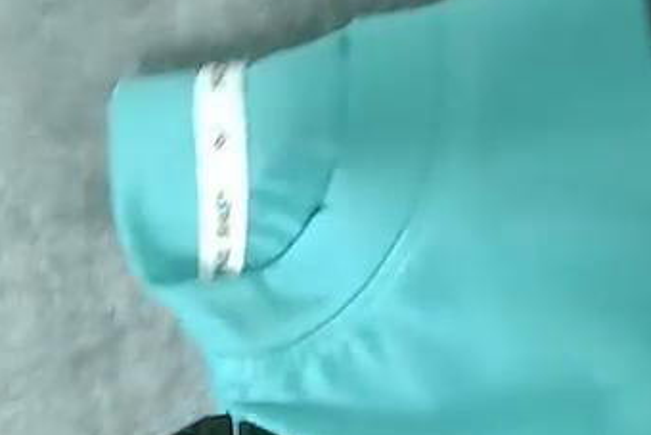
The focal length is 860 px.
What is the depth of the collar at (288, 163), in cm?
19.0
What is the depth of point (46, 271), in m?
0.212
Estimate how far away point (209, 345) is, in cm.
20.1
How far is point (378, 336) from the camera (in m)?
0.197
